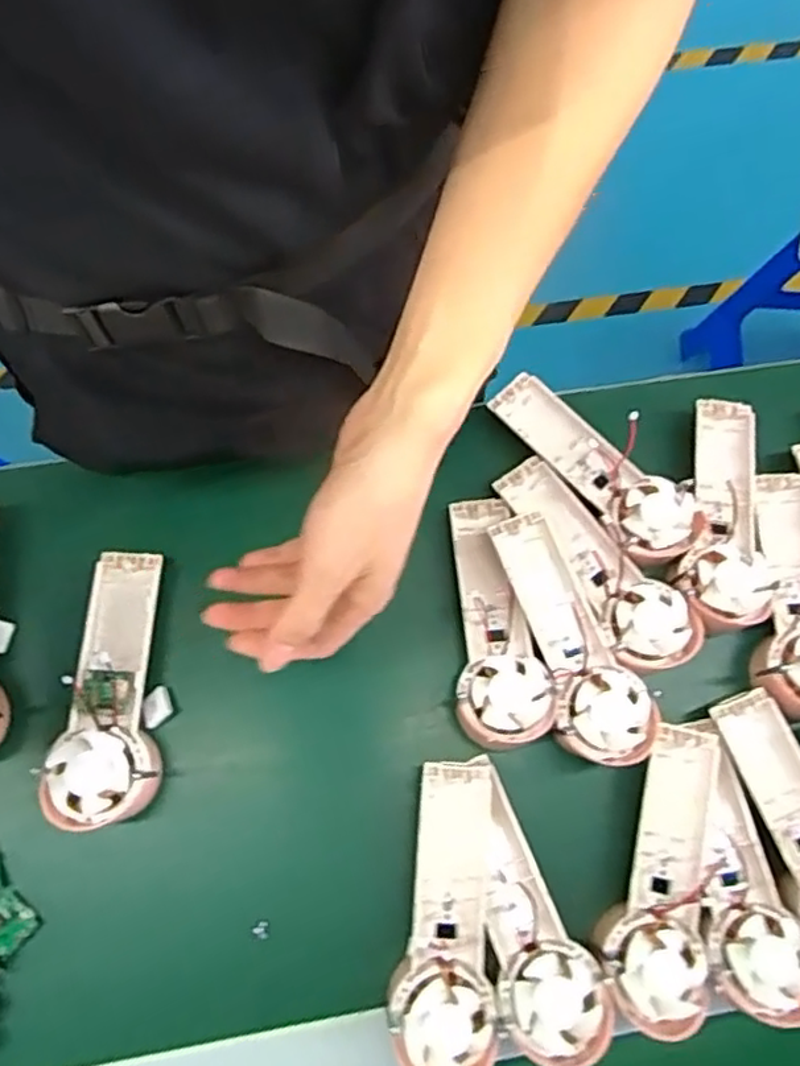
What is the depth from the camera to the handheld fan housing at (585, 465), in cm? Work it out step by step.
Edges: (516, 376), (686, 551)
Physical size across the line of sight ≈ 17.6 cm
Size in the image = √((686 − 516)² + (551 − 376)²) = 244 px
Focal length ≈ 770 px
Distance = focal length × physical size ÷ size in the image = 770 × 17.6 ÷ 244 = 55.5 cm
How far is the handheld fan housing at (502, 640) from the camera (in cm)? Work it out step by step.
Edges: (498, 499), (507, 749)
Physical size across the line of sight ≈ 17.0 cm
Size in the image = √((507 − 498)² + (749 − 499)²) = 250 px
Distance = focal length × physical size ÷ size in the image = 770 × 17.0 ÷ 250 = 52.4 cm
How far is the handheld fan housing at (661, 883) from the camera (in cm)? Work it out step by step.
Edges: (663, 724), (651, 1039)
Physical size across the line of sight ≈ 19.5 cm
Size in the image = √((663 − 651)² + (1039 − 724)²) = 315 px
Distance = focal length × physical size ÷ size in the image = 770 × 19.5 ÷ 315 = 47.7 cm
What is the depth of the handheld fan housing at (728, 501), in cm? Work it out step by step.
Edges: (734, 401), (720, 631)
Physical size across the line of sight ≈ 16.4 cm
Size in the image = √((734 − 720)² + (631 − 401)²) = 230 px
Distance = focal length × physical size ÷ size in the image = 770 × 16.4 ÷ 230 = 54.9 cm
